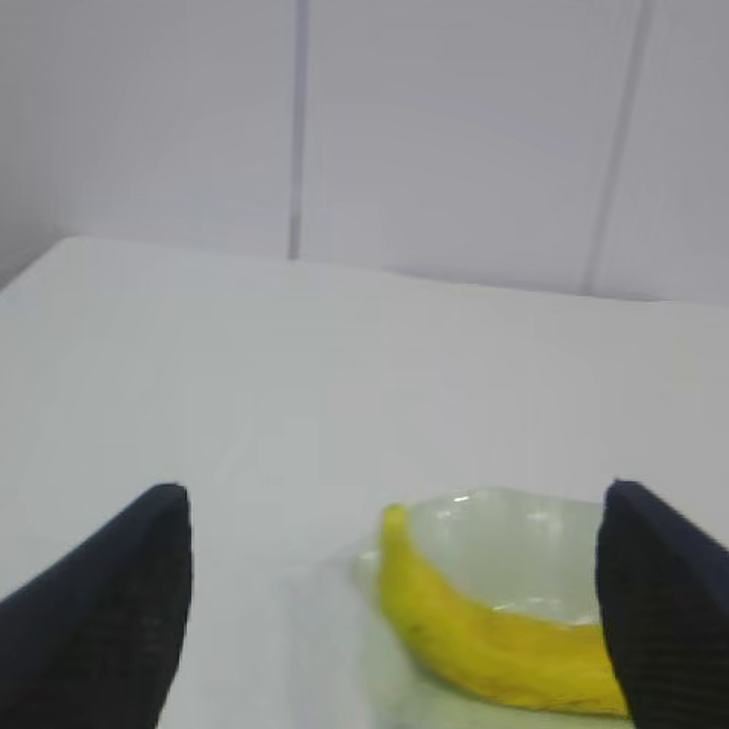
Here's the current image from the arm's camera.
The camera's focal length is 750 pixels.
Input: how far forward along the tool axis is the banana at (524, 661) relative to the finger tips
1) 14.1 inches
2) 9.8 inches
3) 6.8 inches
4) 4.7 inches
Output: 3
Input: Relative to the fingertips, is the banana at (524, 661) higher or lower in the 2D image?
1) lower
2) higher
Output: 1
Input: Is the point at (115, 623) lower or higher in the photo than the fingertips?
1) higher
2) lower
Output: 2
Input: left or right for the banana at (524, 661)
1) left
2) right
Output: 2
